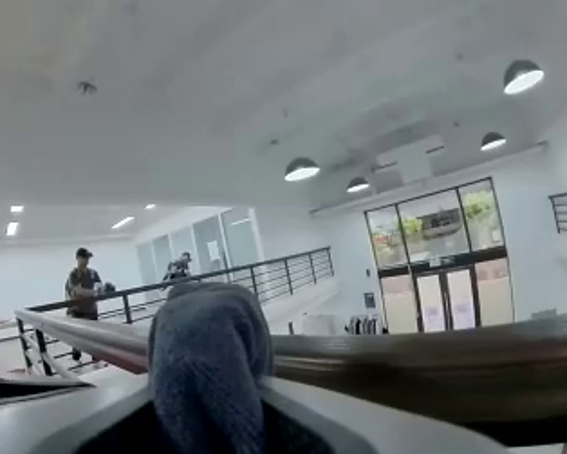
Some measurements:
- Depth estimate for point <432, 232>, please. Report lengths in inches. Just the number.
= 276.7
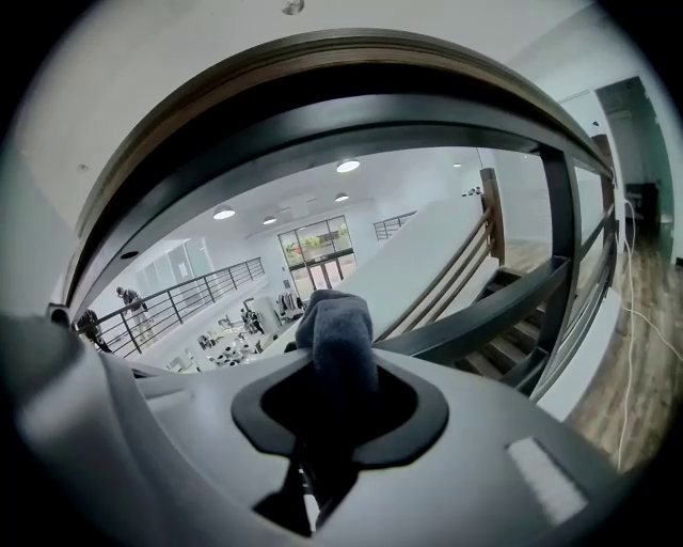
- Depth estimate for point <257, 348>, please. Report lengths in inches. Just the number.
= 205.8
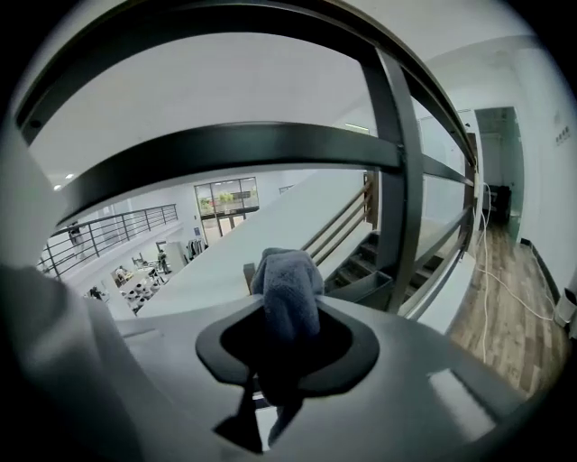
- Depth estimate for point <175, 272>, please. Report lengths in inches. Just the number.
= 241.0
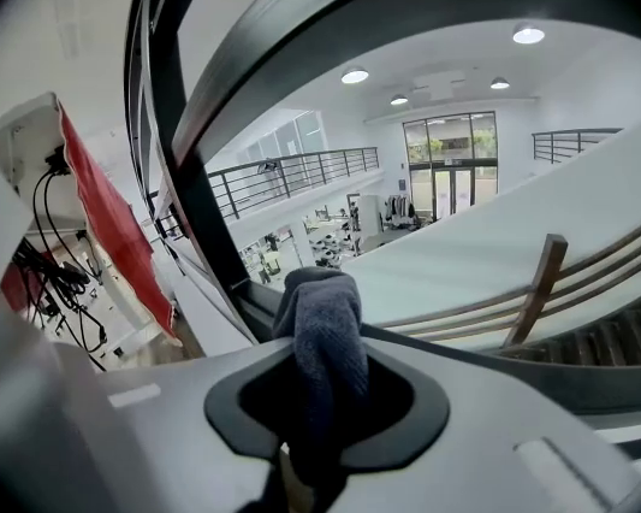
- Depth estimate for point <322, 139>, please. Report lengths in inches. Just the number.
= 179.7
